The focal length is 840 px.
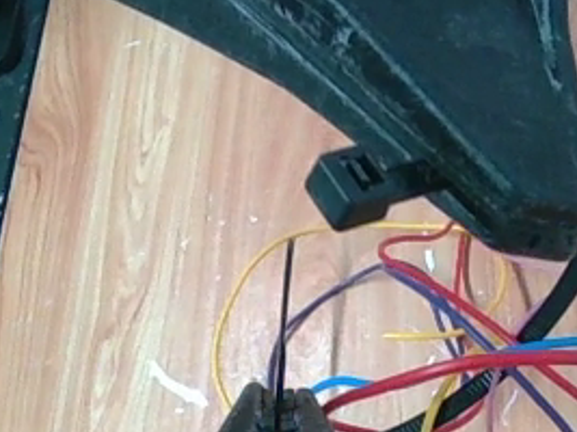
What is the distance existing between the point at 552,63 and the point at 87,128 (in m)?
0.336

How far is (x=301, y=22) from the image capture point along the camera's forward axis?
10.9 cm

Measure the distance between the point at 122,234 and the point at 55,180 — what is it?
60mm

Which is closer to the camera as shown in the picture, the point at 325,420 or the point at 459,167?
the point at 459,167

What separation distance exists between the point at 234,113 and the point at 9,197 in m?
0.127

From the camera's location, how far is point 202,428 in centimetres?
30.7

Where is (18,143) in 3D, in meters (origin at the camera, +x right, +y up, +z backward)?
(-0.141, 0.037, -0.442)

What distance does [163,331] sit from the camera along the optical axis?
0.337 metres

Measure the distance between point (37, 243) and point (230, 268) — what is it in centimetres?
11.1

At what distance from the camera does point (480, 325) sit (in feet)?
0.912

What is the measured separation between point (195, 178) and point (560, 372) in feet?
0.588

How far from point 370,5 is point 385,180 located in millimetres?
22

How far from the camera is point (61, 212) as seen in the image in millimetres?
398

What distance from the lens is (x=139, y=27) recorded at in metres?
0.438

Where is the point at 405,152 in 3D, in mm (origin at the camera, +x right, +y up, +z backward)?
(15, 8, -108)

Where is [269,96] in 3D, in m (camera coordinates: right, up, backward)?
(-0.009, 0.052, -0.373)

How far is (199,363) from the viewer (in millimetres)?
321

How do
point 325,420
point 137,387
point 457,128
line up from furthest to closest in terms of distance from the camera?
point 137,387 > point 325,420 > point 457,128

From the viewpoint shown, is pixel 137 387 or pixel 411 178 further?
pixel 137 387

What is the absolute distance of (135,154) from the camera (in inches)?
15.49

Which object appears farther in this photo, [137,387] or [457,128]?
[137,387]

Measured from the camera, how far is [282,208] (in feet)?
1.117

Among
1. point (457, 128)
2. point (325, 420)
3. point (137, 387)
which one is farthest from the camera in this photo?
point (137, 387)
